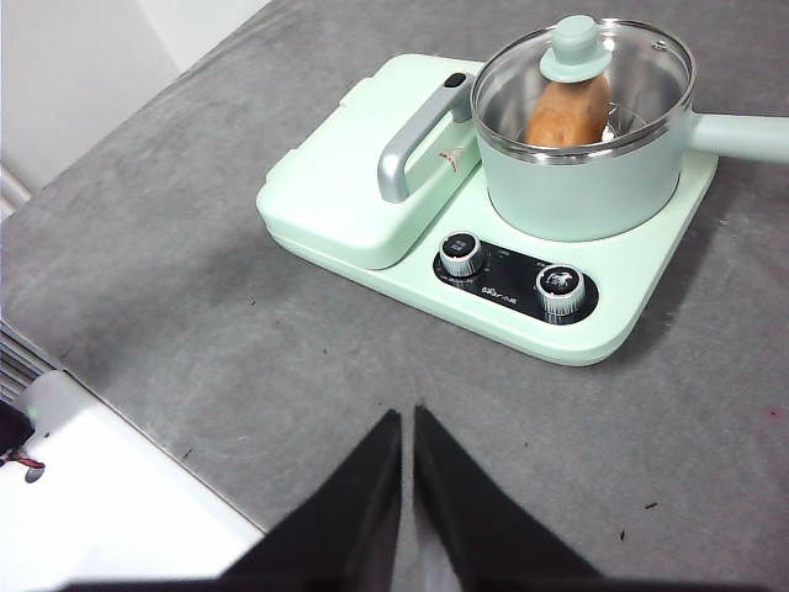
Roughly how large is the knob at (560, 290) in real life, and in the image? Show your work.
True size ≈ 3.7 cm
Edge pixels: (560, 265), (560, 315)
Apparent size = 315 − 265 = 50 px
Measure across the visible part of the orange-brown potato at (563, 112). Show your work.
True size ≈ 5.7 cm
Edge pixels: (531, 116), (608, 107)
Apparent size = √((608 − 531)² + (116 − 107)²) = 78 px
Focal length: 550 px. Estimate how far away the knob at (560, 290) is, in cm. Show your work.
Distance from the camera = focal length × true size ÷ apparent size = 550 × 3.7 ÷ 50 = 40.7 cm
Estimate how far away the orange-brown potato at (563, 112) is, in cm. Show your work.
Distance from the camera = focal length × true size ÷ apparent size = 550 × 5.7 ÷ 78 = 40.2 cm
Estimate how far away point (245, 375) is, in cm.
51.0
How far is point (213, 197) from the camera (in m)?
0.69
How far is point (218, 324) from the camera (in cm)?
55.8
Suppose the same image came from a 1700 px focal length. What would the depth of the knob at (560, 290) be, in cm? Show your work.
Distance from the camera = focal length × true size ÷ apparent size = 1700 × 3.7 ÷ 50 = 125.8 cm
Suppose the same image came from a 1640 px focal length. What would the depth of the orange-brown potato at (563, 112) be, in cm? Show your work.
Distance from the camera = focal length × true size ÷ apparent size = 1640 × 5.7 ÷ 78 = 119.8 cm
